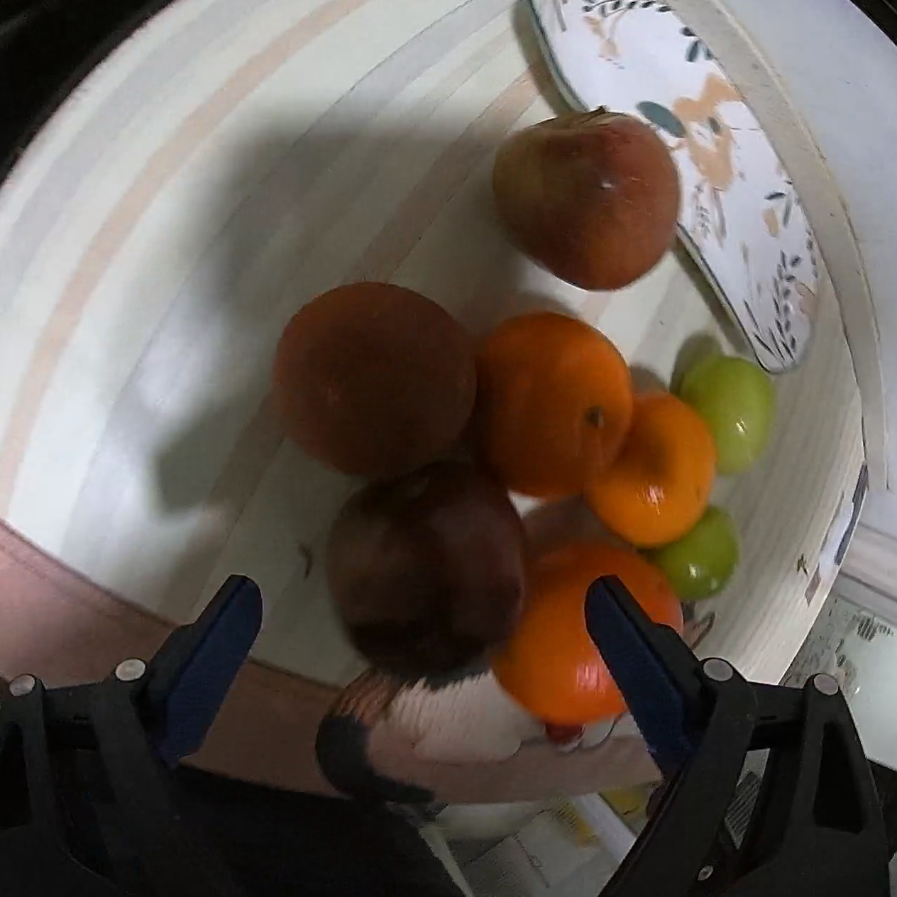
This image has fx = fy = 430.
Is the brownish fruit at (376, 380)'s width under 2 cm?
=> no
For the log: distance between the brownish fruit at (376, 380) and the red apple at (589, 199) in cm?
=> 7.5
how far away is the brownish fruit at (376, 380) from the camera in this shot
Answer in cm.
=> 9.4
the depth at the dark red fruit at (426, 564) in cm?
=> 10.7
